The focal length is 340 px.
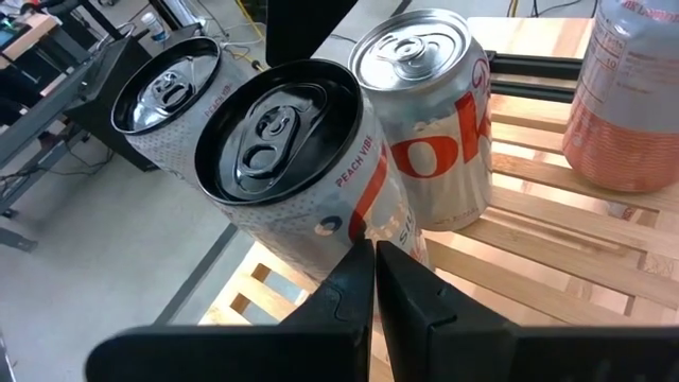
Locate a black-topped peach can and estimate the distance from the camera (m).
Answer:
(286, 174), 0.100 m

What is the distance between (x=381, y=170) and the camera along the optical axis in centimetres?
11.1

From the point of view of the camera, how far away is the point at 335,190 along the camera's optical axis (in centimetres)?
10.0

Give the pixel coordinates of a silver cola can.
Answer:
[431,126]

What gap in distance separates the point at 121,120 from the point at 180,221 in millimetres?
1887

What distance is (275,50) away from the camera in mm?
110

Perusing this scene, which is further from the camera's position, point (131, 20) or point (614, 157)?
point (131, 20)

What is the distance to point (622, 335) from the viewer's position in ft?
0.112

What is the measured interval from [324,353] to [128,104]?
0.152 metres

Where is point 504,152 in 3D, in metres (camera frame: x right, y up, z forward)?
(0.116, 0.030, 0.246)

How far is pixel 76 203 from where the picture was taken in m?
2.305

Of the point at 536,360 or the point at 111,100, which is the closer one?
the point at 536,360

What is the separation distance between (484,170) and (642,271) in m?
0.099

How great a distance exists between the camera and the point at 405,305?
7.1 centimetres

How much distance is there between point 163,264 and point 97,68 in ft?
3.986

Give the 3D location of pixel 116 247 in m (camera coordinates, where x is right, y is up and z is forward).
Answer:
(-1.281, -0.303, 1.928)

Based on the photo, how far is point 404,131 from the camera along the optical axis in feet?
0.479

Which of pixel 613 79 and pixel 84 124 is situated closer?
pixel 613 79

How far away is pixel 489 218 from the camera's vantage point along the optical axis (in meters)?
0.221
